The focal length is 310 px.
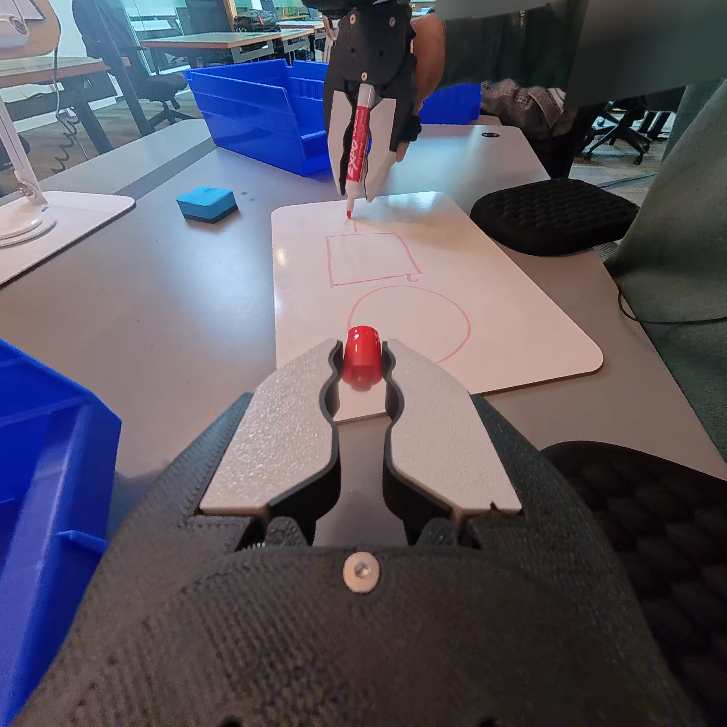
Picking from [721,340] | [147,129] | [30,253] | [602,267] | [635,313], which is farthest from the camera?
[147,129]

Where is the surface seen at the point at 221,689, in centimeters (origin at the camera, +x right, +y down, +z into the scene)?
(-1.8, 4.1, 3.8)

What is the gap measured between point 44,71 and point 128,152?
1436 mm

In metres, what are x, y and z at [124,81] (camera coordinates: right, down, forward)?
(-0.522, -0.616, 0.666)

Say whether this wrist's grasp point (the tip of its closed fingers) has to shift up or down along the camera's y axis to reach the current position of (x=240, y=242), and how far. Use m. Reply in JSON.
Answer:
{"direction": "up", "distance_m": 0.124}

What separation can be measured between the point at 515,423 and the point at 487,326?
0.085 m

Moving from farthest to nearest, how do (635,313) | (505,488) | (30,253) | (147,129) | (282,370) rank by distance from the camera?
(147,129) → (30,253) → (635,313) → (282,370) → (505,488)

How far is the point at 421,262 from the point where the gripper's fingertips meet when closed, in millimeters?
189

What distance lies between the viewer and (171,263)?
1.013ft

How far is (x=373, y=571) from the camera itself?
5.1 cm

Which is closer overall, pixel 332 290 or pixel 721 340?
pixel 721 340

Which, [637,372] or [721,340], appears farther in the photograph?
[637,372]

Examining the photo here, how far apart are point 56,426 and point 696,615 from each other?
26.2 centimetres

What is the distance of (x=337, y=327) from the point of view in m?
0.241

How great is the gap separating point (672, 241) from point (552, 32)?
25.9 cm

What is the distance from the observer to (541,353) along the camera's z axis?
8.66 inches

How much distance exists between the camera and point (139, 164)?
0.512 m

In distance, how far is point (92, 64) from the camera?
1.465 metres

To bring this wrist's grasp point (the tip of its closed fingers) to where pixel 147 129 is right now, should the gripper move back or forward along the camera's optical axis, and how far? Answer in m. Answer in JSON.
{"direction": "forward", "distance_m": 0.578}

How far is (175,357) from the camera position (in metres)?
0.224

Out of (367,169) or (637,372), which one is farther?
(367,169)

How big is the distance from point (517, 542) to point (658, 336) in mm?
256

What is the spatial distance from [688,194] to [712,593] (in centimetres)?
25.4

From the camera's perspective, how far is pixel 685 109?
25.6 centimetres

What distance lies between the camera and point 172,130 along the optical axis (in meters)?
0.658

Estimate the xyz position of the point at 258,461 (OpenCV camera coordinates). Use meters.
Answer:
(-0.025, 0.023, 0.073)

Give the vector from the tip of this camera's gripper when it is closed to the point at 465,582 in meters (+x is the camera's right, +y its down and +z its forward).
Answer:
(0.017, 0.044, -0.096)
